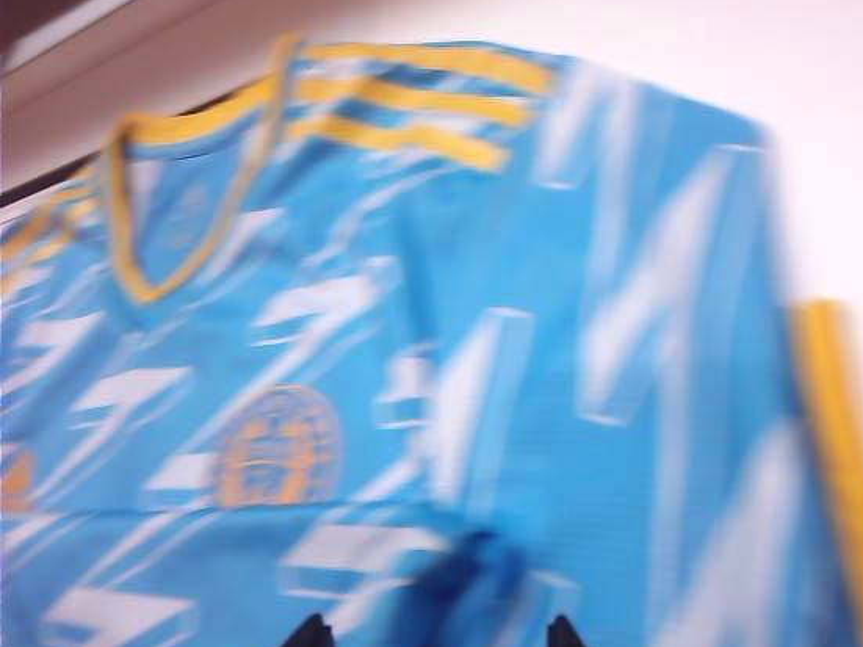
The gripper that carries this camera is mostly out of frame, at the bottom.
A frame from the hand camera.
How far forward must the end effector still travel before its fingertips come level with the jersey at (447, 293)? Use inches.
about 7.3 in
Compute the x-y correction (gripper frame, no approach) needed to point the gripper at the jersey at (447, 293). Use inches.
0.8 in to the left, then 1.5 in down
